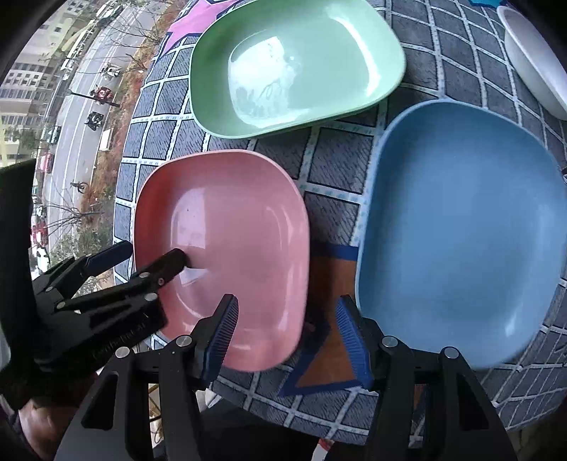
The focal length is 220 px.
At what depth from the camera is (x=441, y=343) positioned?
110mm

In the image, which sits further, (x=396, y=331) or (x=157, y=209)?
(x=157, y=209)

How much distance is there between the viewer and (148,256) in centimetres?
15.7

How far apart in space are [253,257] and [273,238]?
0.02m

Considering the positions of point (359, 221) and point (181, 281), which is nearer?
point (359, 221)

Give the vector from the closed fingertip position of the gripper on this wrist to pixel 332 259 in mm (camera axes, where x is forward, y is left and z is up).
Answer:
(3, -29, 24)

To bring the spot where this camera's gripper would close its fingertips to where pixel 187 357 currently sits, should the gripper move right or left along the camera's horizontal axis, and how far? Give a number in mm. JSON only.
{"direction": "left", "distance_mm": 37}

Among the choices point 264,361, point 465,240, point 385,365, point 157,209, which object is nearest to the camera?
point 385,365

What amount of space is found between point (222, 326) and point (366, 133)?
0.441 ft

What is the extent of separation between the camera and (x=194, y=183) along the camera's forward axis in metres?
0.14

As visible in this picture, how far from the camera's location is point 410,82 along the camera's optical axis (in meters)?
0.10

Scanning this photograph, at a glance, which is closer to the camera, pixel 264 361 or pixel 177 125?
pixel 264 361

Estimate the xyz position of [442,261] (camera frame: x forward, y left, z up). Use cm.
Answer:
(10.9, -9.8, -1.4)

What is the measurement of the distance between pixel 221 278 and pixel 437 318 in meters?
0.15

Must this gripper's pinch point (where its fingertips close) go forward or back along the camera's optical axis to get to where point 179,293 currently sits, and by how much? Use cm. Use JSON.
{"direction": "forward", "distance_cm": 3.7}

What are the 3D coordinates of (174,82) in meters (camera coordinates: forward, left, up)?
(0.155, 0.109, 0.156)

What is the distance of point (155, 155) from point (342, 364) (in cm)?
23.6

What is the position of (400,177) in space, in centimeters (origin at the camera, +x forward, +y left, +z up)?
(11.0, -6.8, 3.6)

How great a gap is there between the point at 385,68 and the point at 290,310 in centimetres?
17.3

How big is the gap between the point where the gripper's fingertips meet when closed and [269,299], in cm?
1.7

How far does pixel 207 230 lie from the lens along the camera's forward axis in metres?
0.15

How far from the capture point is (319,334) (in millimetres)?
138

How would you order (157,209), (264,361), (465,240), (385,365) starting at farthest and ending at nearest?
(157,209) > (264,361) > (465,240) > (385,365)

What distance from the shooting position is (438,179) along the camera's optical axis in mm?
105

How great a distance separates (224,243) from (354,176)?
97mm

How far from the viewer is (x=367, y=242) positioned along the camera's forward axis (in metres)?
0.11

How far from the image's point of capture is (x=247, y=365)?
0.435 feet
